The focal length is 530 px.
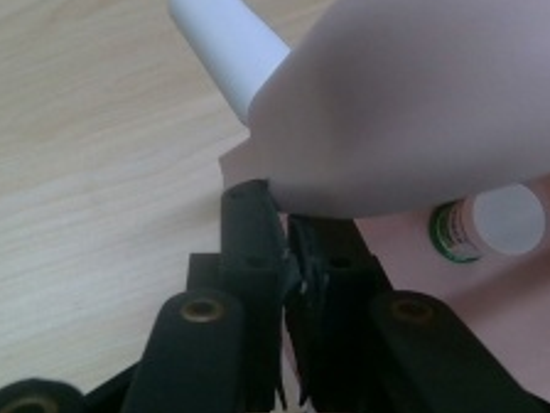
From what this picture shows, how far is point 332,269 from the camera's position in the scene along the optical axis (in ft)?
0.26

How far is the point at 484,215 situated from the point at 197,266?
23.6 centimetres

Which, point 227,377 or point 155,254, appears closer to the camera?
point 227,377

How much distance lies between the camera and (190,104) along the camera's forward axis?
341 millimetres

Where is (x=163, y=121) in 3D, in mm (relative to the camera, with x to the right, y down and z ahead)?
(-72, -54, 337)

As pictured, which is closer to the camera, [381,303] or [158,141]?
[381,303]

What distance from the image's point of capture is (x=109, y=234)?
0.32 m

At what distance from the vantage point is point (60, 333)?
0.994 feet

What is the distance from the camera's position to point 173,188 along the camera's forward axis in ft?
1.08

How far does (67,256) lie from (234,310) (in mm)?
268

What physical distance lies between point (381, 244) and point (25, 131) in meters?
0.23

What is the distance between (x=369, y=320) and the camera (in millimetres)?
75

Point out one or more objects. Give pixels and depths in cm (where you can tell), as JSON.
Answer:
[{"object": "lid", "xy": [504, 55]}, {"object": "bottle", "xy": [489, 227], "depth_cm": 29.0}, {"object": "white handle", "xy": [227, 33]}]

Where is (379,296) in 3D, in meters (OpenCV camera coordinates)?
(0.015, 0.013, 0.079)

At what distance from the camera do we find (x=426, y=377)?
2.49 inches

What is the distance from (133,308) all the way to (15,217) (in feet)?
0.30

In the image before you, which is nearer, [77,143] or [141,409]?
[141,409]

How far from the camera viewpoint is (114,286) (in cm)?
31.2
